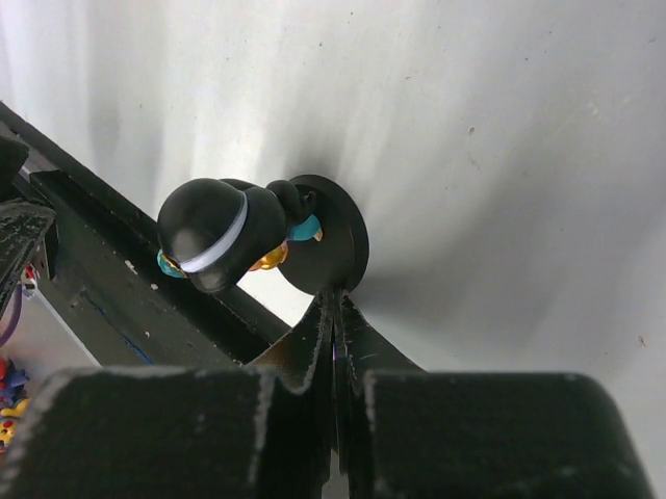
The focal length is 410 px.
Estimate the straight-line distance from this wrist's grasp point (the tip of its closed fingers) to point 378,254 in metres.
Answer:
0.025

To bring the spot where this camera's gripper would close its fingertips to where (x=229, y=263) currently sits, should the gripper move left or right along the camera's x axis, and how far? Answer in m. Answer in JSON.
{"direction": "left", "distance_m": 0.027}

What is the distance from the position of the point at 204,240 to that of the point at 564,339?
0.098 metres

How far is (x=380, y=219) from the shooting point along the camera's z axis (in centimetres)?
13.4

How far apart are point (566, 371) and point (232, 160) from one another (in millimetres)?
142

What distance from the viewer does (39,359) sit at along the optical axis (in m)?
0.446

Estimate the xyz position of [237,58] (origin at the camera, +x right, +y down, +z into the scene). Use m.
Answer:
(-0.038, -0.074, 0.154)

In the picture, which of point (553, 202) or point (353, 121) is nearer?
point (553, 202)

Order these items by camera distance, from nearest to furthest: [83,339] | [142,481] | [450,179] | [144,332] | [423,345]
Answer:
[142,481]
[450,179]
[423,345]
[144,332]
[83,339]

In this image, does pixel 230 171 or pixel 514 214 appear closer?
pixel 514 214

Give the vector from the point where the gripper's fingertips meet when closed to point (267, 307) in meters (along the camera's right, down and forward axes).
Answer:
(-0.030, 0.008, 0.031)

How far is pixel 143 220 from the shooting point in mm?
255

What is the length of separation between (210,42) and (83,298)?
0.238 m

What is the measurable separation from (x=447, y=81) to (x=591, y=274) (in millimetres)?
62

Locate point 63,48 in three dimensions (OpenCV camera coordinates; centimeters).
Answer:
(-16.1, -12.0, 23.7)

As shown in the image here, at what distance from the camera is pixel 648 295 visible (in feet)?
0.308

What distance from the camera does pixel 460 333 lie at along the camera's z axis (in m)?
0.126

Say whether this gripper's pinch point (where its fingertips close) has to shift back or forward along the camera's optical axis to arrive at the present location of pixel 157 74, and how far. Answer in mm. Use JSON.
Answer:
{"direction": "forward", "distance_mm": 38}

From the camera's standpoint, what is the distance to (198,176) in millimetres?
188

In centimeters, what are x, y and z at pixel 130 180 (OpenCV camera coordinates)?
(-11.7, -4.1, 22.8)

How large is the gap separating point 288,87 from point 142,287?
165 mm

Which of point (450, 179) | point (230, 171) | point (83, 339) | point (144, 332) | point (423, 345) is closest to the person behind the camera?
point (450, 179)

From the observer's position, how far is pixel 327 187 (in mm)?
140

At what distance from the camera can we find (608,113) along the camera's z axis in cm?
9.0

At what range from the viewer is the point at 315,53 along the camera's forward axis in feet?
0.435

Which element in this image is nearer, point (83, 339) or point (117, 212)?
point (117, 212)

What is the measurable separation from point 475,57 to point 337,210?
0.060 metres
